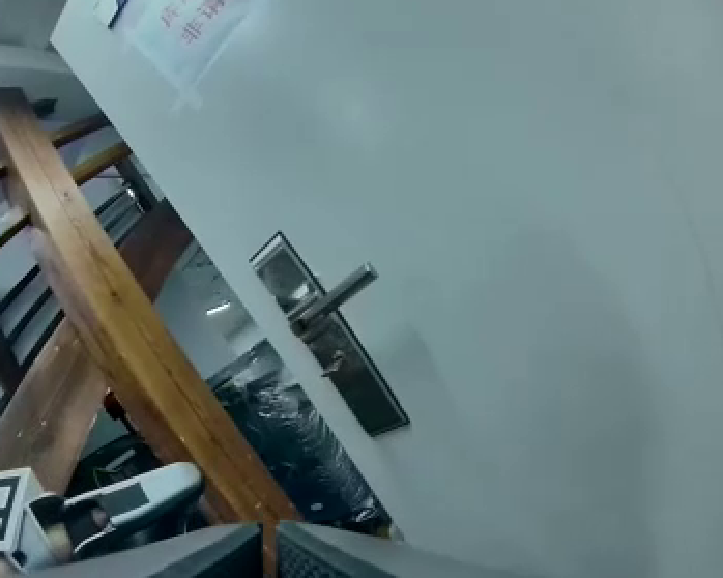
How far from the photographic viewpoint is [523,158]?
0.370 m

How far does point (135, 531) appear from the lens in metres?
0.132

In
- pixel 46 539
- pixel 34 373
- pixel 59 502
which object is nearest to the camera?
pixel 46 539

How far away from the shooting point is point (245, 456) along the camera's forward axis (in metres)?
0.638

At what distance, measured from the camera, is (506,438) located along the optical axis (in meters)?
0.421

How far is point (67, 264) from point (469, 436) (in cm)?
89.3

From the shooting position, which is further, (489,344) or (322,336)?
(322,336)

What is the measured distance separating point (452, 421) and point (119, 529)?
0.433 m

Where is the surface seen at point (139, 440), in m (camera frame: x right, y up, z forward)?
(-0.844, -0.561, 0.904)

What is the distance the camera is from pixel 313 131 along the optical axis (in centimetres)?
41.9

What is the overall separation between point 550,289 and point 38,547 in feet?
1.791

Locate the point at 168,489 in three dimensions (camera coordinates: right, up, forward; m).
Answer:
(-0.132, -0.140, 0.161)

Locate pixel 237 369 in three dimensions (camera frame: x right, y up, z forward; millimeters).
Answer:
(-459, -294, 1081)

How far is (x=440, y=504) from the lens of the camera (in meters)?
0.462

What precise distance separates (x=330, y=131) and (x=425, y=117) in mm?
118

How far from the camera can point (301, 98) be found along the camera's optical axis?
41.5 centimetres

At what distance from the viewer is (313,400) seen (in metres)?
0.492

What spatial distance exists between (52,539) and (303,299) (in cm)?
40.9

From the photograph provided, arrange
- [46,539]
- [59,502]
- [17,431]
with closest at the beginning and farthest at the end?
[46,539], [59,502], [17,431]

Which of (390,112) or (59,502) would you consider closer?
(59,502)

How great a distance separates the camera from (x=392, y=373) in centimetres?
45.2

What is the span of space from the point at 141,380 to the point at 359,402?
1.544 ft
